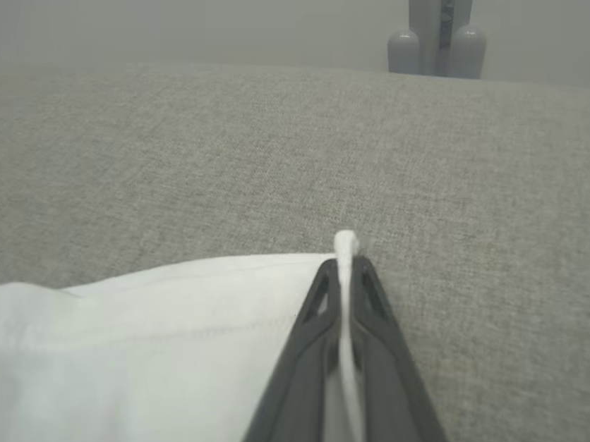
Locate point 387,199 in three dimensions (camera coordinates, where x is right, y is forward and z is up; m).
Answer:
(0.033, 0.121, 0.008)

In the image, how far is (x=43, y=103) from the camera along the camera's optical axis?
245 millimetres

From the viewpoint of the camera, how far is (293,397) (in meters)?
0.060

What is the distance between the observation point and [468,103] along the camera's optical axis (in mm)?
149

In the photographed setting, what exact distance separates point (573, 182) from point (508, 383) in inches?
2.96

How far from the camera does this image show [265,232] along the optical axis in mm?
127

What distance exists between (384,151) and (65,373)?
132mm

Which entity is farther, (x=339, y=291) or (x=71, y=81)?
(x=71, y=81)

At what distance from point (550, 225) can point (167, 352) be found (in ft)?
0.401

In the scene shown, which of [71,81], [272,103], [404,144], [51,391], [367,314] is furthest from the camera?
[71,81]

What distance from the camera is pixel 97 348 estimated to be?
0.368 feet

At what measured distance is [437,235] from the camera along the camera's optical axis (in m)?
0.106

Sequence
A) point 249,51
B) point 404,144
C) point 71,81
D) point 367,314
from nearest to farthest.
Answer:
point 367,314 → point 404,144 → point 71,81 → point 249,51

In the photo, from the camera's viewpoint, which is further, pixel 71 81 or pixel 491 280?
pixel 71 81

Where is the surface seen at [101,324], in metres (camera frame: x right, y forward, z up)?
(-0.061, 0.117, -0.033)

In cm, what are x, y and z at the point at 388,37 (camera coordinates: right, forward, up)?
(11.6, 43.0, 23.1)

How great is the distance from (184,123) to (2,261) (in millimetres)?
97

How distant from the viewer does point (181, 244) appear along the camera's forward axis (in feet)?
0.437

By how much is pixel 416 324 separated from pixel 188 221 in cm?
9.4

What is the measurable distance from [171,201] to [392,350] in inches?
4.44

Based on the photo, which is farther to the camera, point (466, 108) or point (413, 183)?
point (466, 108)

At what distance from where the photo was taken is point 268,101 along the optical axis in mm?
183

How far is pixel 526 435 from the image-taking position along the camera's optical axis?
0.069 m
